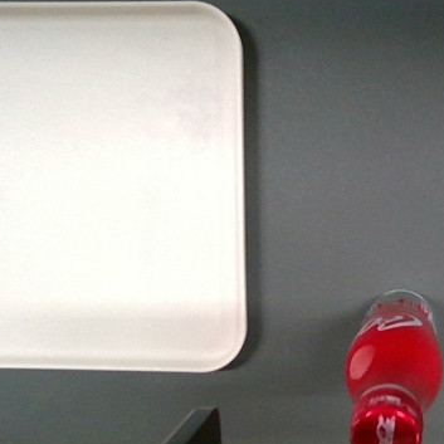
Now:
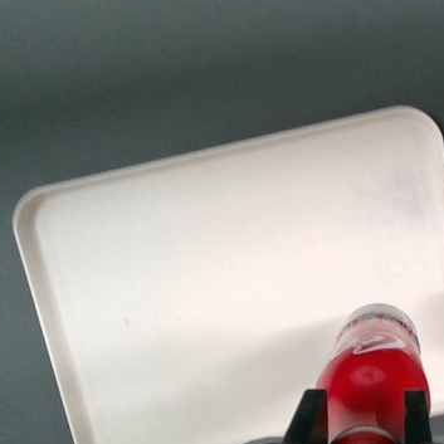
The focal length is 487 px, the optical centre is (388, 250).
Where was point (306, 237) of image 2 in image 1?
[74, 135]
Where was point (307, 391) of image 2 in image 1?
on the gripper
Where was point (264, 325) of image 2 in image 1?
[10, 227]
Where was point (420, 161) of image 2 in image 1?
[217, 73]
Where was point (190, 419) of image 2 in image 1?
out of view
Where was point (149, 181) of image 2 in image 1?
out of view
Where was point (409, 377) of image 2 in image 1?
moved
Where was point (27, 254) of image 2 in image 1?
out of view
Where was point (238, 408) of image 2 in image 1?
out of view
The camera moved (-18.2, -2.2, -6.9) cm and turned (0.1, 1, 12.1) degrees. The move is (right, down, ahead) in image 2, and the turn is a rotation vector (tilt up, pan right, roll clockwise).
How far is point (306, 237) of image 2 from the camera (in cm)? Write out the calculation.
Match in image 1: (74, 135)
Lens distortion: too large to triangulate
Depth by eye ≈ 42.3 cm
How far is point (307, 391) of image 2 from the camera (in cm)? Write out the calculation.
Match in image 1: it moves with the camera, so can't triangulate
Depth by eye ≈ 14.7 cm
